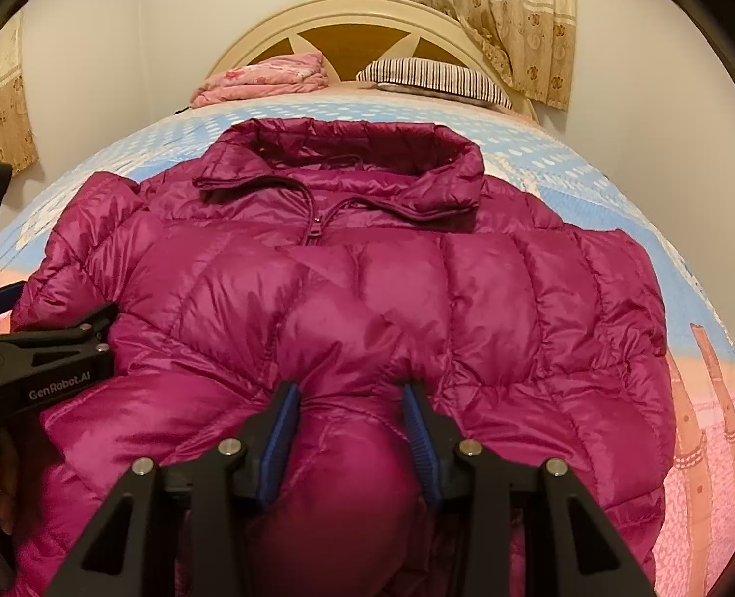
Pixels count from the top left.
- the surface at <216, 354> distance to camera: 10.9cm.
- real distance the surface at <330, 322> to the surface at <216, 354>: 4.8cm.
- closer: the surface at <394, 139> or the surface at <307, 305>: The surface at <307, 305>.
- range to the surface at <261, 115>: 57.5cm.
